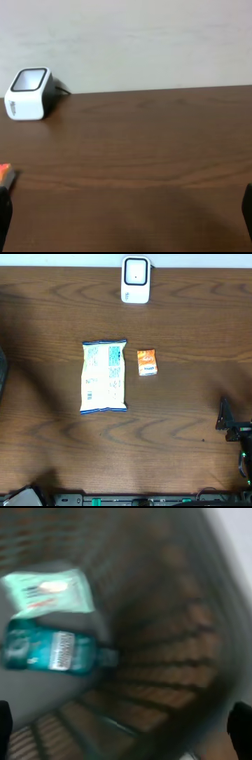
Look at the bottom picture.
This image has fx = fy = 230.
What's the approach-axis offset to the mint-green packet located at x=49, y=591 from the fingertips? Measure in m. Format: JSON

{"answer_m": 0.289}

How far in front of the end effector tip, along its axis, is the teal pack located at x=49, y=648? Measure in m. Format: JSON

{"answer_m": 0.222}

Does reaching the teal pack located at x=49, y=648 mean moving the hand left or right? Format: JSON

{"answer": "left"}

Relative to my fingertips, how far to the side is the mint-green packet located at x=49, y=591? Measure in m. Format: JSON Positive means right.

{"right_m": -0.112}

